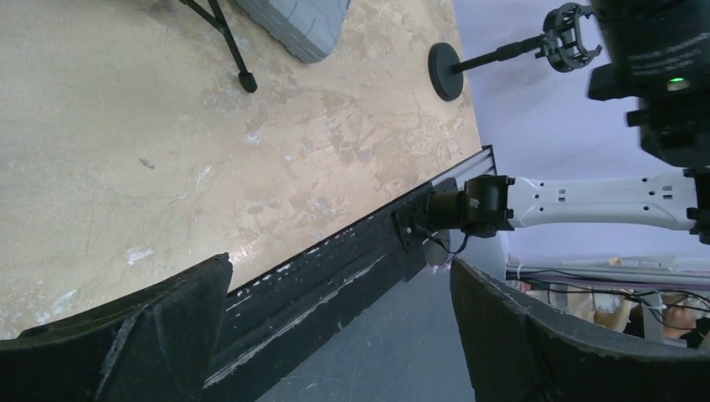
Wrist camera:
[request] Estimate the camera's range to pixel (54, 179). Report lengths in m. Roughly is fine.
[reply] 0.26 meters
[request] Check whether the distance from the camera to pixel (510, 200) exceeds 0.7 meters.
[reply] no
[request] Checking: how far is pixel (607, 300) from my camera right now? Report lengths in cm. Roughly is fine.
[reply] 75 centimeters
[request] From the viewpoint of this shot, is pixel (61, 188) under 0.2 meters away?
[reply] no
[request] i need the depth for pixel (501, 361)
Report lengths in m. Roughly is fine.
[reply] 0.10 meters
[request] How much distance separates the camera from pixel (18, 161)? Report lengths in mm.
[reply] 249 millimeters
